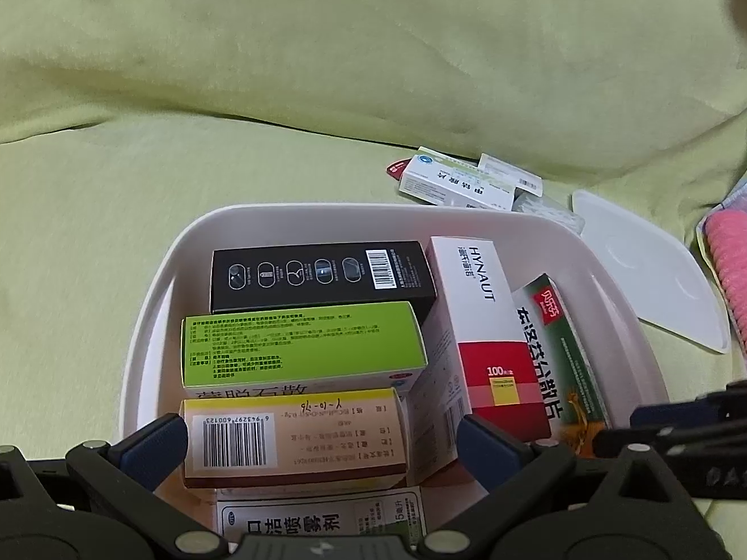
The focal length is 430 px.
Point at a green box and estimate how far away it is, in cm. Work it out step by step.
Position in the image: (368, 344)
Edge pixels: (182, 351), (423, 347)
Size in pixels = √((423 - 182)² + (351 - 347)²) = 241 px
Real size ≈ 11.8 cm
Depth = focal length × real size / size in pixels = 430 × 11.8 / 241 = 21.1 cm
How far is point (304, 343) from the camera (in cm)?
20.5
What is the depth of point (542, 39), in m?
0.346
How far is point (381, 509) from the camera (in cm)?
20.9
